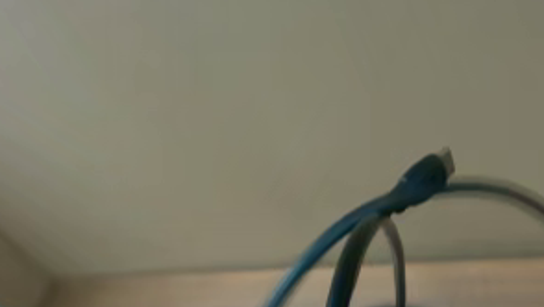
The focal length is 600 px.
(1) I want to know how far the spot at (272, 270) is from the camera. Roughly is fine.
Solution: The depth at the spot at (272, 270) is 81 centimeters.
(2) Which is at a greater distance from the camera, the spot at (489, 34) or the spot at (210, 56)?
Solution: When the spot at (489, 34) and the spot at (210, 56) are compared by camera distance, the farther is the spot at (210, 56).
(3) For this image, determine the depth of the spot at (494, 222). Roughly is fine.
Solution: The distance from the camera to the spot at (494, 222) comes out to 61 centimeters.
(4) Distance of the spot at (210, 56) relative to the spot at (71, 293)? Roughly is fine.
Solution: Straight-line distance, the spot at (71, 293) to the spot at (210, 56): 60 centimeters.
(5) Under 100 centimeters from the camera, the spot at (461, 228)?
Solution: yes
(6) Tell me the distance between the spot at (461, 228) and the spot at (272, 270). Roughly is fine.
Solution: From the spot at (461, 228) to the spot at (272, 270) it is 28 centimeters.
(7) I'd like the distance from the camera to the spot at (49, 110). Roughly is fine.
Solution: The spot at (49, 110) appears at a camera distance of 71 centimeters.
